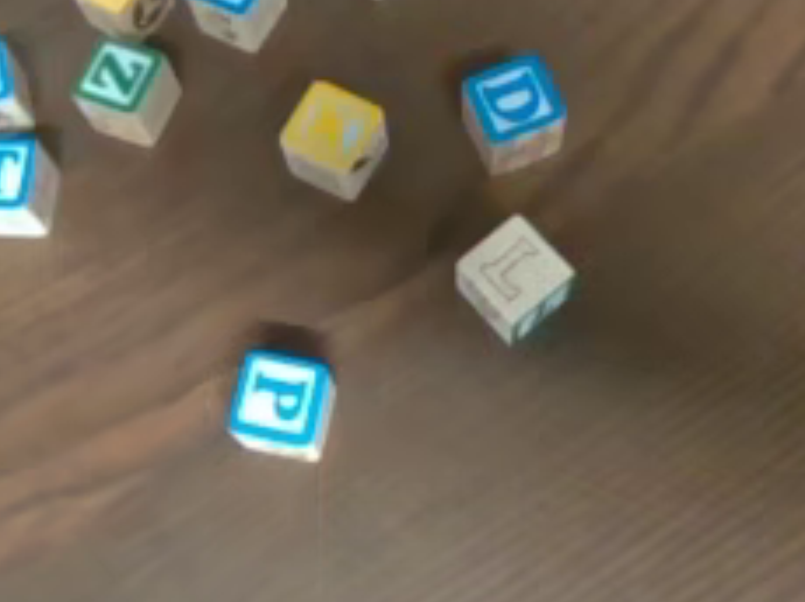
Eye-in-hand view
1. width check, the blue-faced cube at (288, 393) vs 8 cm: is it wider
[1] Yes
[2] No
2
2. How far into the scene is the blue-faced cube at (288, 393), counting from the camera?
[1] 22.2 cm
[2] 122.6 cm
[3] 69.4 cm
[4] 39.3 cm
4
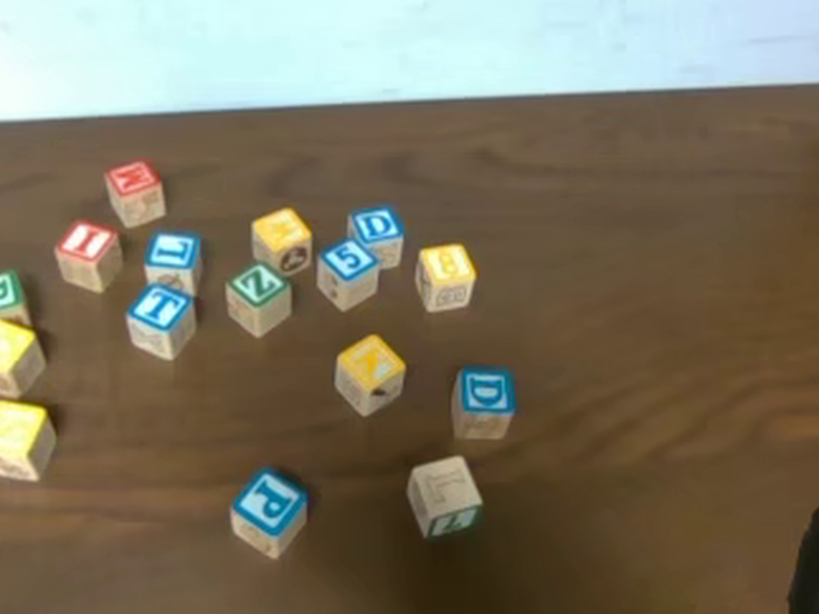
3. How far into the scene is the blue-faced cube at (161, 313), counting from the camera?
[1] 206.1 cm
[2] 100.7 cm
[3] 49.2 cm
[4] 24.1 cm
3
